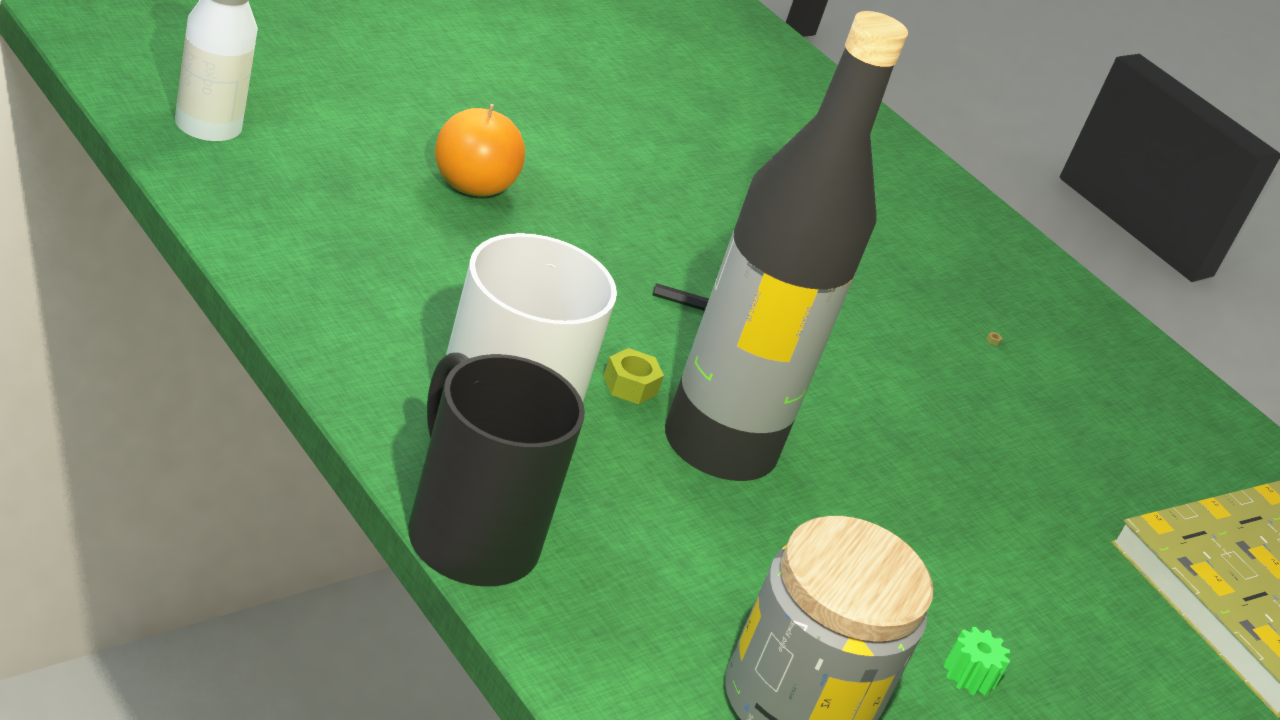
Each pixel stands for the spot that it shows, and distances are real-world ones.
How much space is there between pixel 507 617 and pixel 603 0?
2.584 feet

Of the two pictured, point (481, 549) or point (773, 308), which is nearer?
point (481, 549)

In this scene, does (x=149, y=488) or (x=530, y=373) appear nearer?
(x=530, y=373)

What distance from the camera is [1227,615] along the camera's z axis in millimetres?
1104

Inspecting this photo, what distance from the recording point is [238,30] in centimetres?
121.3

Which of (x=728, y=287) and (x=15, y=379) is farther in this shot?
(x=15, y=379)

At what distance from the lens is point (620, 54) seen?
1.53m

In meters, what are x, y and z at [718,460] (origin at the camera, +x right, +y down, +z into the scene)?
(0.048, 0.062, 1.103)

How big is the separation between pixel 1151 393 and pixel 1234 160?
1.86 m

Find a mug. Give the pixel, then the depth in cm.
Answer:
(487, 477), 93.4 cm

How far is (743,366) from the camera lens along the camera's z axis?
1061 millimetres

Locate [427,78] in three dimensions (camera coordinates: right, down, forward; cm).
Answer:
(-16.7, -22.2, 140.8)

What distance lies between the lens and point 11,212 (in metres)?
1.46

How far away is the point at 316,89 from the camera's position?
53.14 inches

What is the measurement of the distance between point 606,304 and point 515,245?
67mm

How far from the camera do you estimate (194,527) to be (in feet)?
6.01

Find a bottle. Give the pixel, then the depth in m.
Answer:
(786,273), 1.020 m

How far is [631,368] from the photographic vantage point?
45.87 inches

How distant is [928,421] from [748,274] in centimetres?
24.7
